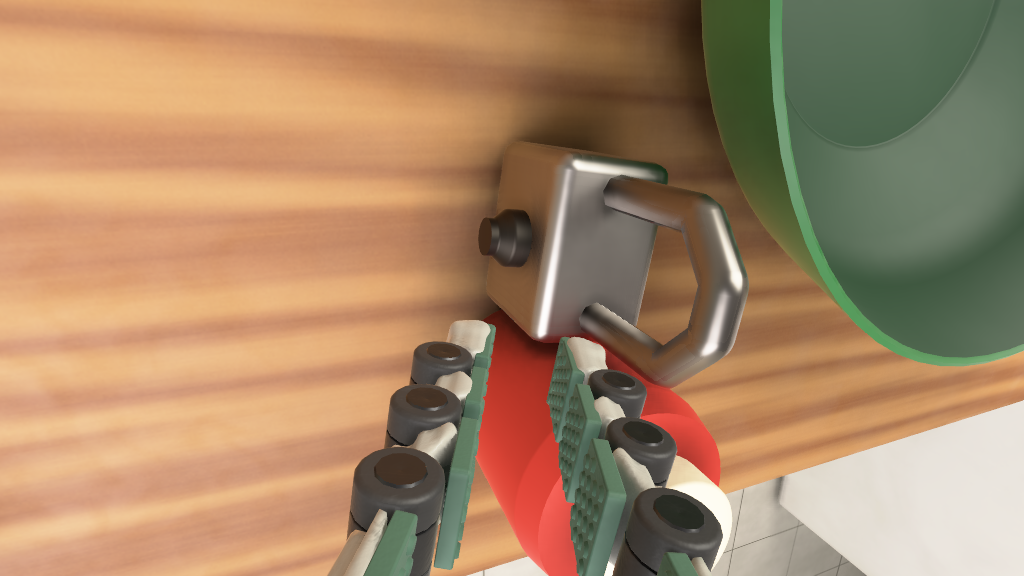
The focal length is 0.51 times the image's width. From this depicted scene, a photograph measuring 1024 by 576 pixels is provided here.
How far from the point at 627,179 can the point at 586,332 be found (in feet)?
0.236

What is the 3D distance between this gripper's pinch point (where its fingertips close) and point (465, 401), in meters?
0.034

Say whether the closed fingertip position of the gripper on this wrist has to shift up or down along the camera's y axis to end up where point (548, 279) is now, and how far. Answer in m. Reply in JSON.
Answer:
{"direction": "up", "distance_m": 0.032}

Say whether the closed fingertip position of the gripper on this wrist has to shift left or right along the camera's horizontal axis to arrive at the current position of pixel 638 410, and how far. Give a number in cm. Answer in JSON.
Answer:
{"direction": "right", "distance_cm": 2.8}

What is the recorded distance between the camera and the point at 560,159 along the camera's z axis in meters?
0.232

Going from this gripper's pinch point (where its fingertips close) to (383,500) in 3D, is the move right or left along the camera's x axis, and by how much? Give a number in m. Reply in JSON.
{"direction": "left", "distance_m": 0.022}

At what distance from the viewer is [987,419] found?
1.228 m

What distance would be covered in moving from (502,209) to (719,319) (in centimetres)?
14.1

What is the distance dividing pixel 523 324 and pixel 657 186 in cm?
9.1

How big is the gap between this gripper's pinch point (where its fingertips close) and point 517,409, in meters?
0.098

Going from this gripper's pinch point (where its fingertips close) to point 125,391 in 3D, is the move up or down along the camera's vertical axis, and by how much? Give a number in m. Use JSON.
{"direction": "down", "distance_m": 0.021}

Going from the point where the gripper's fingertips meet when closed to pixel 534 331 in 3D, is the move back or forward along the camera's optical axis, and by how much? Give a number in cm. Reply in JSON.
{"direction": "forward", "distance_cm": 10.5}

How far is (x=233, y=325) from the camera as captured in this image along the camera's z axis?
0.883 feet

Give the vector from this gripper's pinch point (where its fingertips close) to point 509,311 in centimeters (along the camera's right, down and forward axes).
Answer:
(-0.4, -1.7, 12.9)

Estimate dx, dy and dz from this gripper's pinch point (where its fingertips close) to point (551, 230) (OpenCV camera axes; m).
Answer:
(0.014, -0.054, 0.091)

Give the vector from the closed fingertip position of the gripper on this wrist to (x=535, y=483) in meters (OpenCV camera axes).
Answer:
(0.006, 0.049, 0.066)

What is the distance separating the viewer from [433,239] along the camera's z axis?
294 mm

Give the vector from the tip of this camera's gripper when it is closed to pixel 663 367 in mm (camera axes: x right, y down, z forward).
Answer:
(53, 1, 52)

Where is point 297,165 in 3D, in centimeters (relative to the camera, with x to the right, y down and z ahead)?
(-10.2, -5.8, 25.7)

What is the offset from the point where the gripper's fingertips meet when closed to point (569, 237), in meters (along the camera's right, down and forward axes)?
(0.023, -0.051, 0.092)
